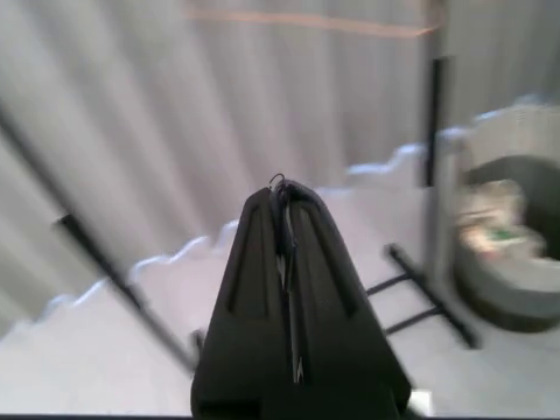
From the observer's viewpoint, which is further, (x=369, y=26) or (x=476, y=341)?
(x=369, y=26)

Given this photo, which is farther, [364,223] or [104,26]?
[364,223]

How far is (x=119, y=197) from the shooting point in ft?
4.277

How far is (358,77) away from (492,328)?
887 mm

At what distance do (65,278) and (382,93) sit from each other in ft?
4.544

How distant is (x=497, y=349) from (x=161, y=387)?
959 millimetres

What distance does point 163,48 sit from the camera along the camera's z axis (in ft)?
3.522

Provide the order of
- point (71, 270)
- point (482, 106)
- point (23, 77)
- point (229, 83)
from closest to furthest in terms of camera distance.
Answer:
point (23, 77) → point (229, 83) → point (71, 270) → point (482, 106)

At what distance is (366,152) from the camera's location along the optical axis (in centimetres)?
159.8

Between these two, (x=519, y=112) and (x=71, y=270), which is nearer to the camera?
(x=519, y=112)

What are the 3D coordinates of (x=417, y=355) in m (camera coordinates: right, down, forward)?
(0.374, 0.401, 1.081)

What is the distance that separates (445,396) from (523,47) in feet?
4.411

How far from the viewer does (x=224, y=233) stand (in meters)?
1.551

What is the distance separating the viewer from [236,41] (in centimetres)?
113.8

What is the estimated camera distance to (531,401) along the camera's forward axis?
3.135ft

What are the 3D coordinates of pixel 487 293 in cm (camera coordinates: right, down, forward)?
(50.3, 20.5, 97.6)

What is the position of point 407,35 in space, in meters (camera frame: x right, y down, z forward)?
(0.426, -0.587, 1.323)

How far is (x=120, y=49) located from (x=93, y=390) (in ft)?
3.473

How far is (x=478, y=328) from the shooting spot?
109.8 centimetres

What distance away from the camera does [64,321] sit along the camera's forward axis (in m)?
1.388

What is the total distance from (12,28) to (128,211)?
2.176 feet

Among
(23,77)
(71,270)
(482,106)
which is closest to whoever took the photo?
(23,77)

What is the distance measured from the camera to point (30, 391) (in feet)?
3.951
